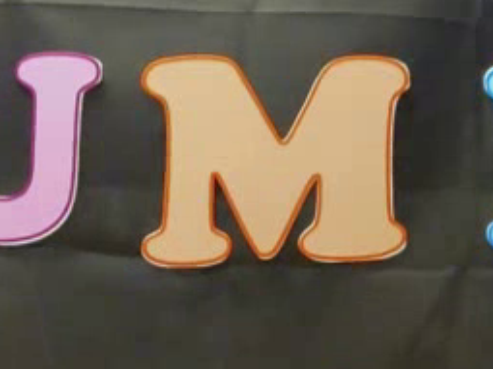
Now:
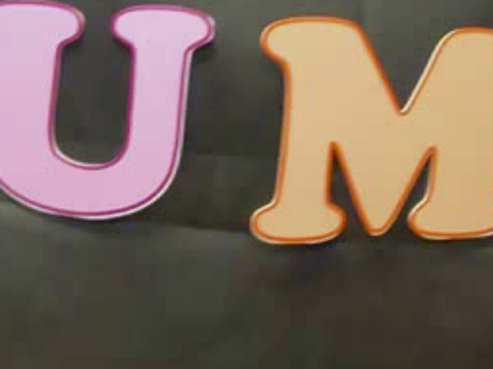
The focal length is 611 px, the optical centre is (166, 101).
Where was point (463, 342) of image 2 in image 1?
[365, 363]
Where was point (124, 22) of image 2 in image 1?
[26, 68]
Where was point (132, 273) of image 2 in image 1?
[44, 294]
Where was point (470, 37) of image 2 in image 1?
[352, 65]
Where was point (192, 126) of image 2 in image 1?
[86, 161]
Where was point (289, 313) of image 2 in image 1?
[191, 332]
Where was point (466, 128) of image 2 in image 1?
[352, 154]
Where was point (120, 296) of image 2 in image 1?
[32, 316]
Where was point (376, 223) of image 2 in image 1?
[264, 247]
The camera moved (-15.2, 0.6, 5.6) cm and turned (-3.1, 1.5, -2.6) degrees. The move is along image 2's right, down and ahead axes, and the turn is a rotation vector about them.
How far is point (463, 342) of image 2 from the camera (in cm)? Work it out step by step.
Match in image 1: (365, 363)
Lens distortion: too large to triangulate
Depth ≈ 63.6 cm
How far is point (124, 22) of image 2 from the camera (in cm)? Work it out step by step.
Match in image 1: (26, 68)
Lens distortion: too large to triangulate
Depth ≈ 73.7 cm
